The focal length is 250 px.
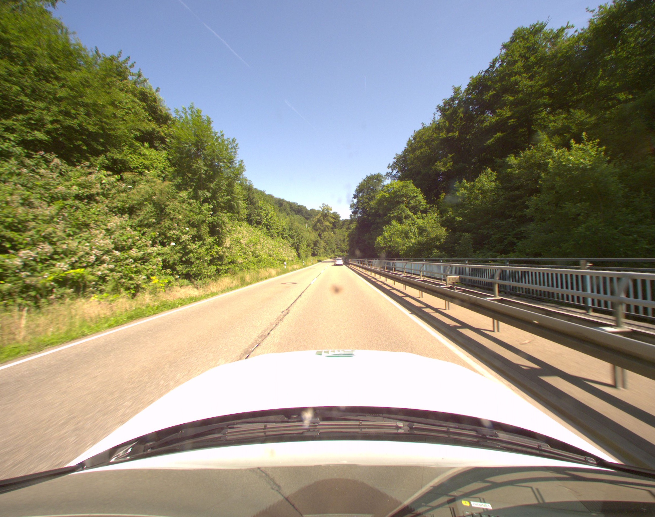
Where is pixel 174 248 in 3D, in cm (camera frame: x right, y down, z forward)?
(-690, -37, 1073)

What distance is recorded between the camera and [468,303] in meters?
4.90

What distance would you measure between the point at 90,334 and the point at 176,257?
5.62 meters

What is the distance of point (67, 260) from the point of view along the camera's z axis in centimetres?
690

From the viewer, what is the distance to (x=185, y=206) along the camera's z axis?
10860 millimetres

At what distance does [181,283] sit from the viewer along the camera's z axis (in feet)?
35.3

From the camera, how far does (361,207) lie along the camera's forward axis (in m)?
69.1

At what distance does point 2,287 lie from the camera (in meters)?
5.31

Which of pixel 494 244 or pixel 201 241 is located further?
pixel 494 244

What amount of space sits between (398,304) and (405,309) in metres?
0.79

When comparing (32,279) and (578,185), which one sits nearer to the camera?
(32,279)

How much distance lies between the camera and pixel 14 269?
5985mm

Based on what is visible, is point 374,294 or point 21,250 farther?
point 374,294

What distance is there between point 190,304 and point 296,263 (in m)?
30.2

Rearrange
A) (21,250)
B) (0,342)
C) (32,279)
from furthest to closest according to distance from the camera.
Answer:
(21,250)
(32,279)
(0,342)

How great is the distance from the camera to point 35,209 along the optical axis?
778cm

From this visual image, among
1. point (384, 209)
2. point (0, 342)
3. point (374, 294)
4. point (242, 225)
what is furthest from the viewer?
point (384, 209)

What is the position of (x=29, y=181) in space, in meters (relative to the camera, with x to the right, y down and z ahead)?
(-10.35, -2.54, 8.39)

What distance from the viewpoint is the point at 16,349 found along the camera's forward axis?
4386mm

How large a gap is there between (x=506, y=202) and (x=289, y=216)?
117 ft

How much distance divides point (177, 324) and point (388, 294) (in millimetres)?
7270

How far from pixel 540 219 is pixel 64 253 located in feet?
60.3

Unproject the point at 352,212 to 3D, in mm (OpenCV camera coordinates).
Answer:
(6127, -13545, 75284)
